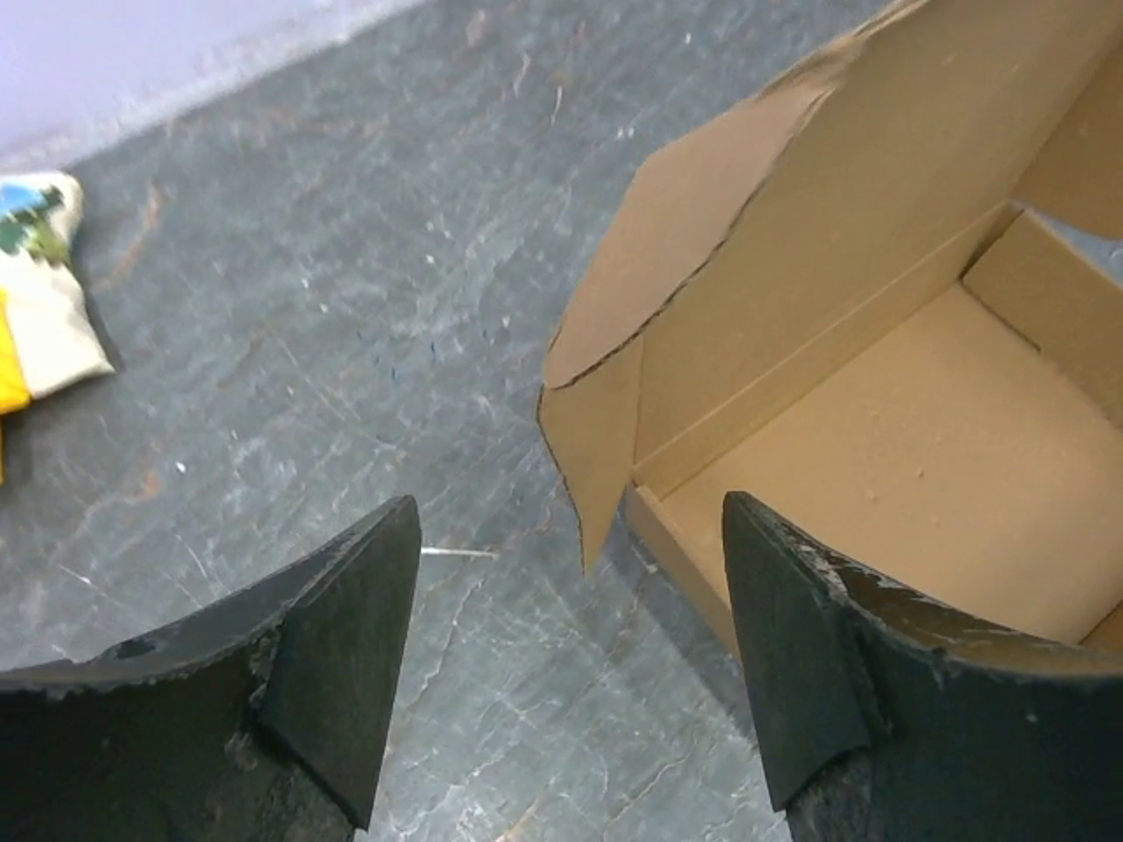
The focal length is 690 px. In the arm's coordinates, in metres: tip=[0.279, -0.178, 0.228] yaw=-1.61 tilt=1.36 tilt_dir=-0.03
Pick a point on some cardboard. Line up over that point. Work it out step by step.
Cardboard: at (832, 316)
Where the gripper would land: (583, 655)
Offset right in the image: about 0.120 m
Offset up in the image: about 0.137 m
Image right, in the arm's axes = (cos(yaw), sin(yaw)) = (cos(-1.61), sin(-1.61)) = (-0.039, -0.999)
Image up, in the arm's axes = (-sin(yaw), cos(yaw)) = (0.999, -0.039)
Move = offset right * image right + offset up * image up = 0.120 * (-0.039, -0.999) + 0.137 * (0.999, -0.039) = (0.132, -0.125) m
New position = tip + move = (0.279, -0.178) + (0.132, -0.125) = (0.411, -0.303) m
Length of the move = sqrt(0.132^2 + (-0.125)^2) = 0.182 m
Lined up before moving (within 0.02 m)? 0.182 >= 0.02, so no
